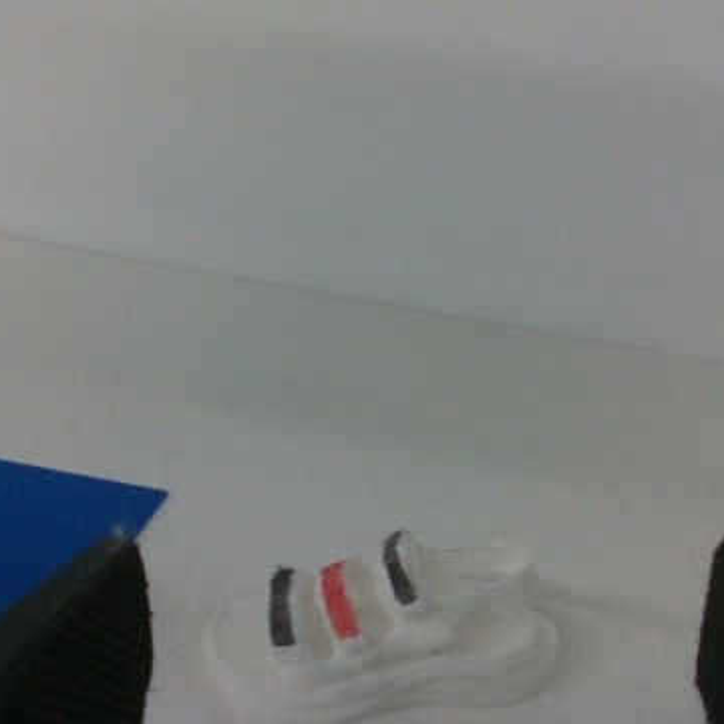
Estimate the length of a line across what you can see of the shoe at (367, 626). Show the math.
Real size ≈ 12.4 cm
Endpoints: (204, 645), (534, 607)
Apparent size = √((534 - 204)² + (645 - 607)²) = 332 px
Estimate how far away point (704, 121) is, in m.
0.56
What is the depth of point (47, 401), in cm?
49.6
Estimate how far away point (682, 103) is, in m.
0.56
